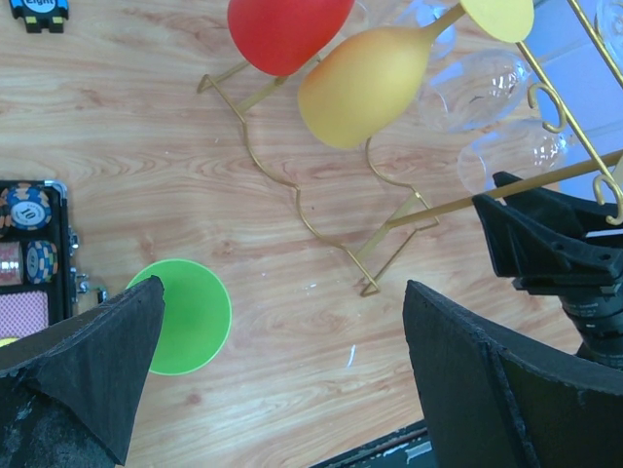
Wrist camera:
Is nudging the green cup to the left in the camera frame the way to close the gap between it and the gripper?
Answer:
no
If someone looks at a mirrored copy of this photo, which side, left or right, should they search for the green cup?
Answer:
right
Because of the gold rack near x=622, y=158, which side of the frame is the safe lane, right or left?
Answer:
left
